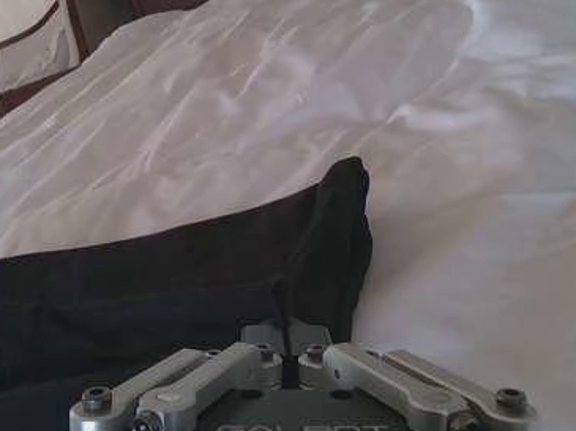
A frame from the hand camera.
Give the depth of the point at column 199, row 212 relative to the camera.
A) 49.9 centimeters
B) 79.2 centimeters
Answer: A
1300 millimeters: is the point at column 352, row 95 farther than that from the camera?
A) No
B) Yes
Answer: A
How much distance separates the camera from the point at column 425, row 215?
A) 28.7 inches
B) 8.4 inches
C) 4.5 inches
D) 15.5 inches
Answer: D
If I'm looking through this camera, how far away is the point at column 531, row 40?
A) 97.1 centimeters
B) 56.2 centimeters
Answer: B
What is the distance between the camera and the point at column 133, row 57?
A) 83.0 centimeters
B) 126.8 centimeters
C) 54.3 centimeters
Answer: B
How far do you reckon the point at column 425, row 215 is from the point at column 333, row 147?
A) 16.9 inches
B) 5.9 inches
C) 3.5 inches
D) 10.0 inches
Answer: B
